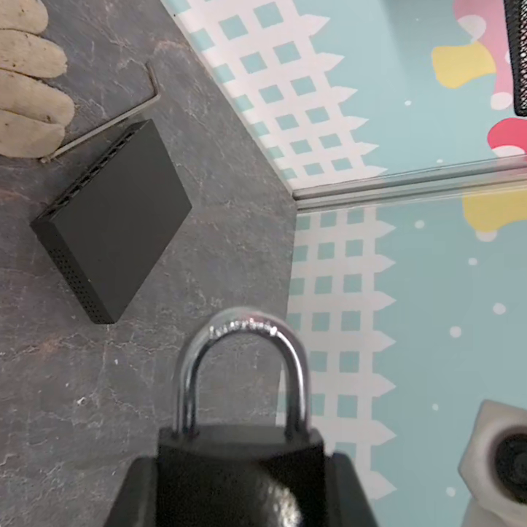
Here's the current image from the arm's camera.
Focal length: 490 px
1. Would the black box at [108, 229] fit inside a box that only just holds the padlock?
no
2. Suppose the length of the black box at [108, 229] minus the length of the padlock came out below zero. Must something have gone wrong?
yes
